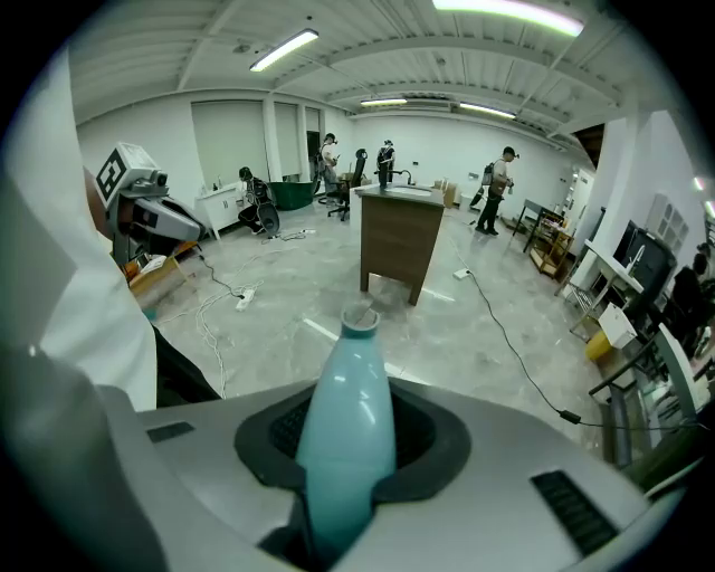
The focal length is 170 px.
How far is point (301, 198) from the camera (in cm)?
342.5
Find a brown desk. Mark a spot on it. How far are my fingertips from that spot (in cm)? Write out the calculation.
Where the fingertips would meet: pixel (346, 374), depth: about 10.7 cm
Brown desk: pixel (397, 241), depth: about 99.2 cm
Forward = object depth - fingertip depth = 99.2 - 10.7 = 88.5 cm
Right of the fingertips: about 25.3 cm
Down from the fingertips: about -37.5 cm
Total distance = sqrt(forward^2 + right^2 + down^2) = sqrt(88.5^2 + 25.3^2 + (-37.5)^2) = 99.4 cm
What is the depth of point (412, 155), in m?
4.03
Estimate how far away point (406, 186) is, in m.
1.28
